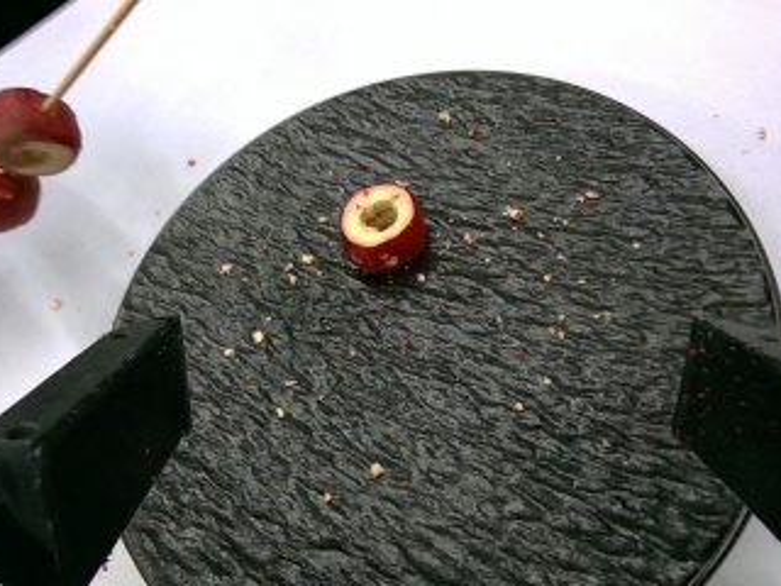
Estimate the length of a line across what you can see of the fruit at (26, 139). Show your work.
True size ≈ 2.7 cm
Edges: (26, 89), (26, 174)
Size in the image = 174 - 89 = 85 px
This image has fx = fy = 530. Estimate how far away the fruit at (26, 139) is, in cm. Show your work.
Depth = focal length · true size / size in the image = 530 · 2.7 / 85 = 16.8 cm
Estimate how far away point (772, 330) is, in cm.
13.0
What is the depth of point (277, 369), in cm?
18.1
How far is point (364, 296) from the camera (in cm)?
18.7
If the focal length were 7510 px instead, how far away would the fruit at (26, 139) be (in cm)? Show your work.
Depth = focal length · true size / size in the image = 7510 · 2.7 / 85 = 238.6 cm
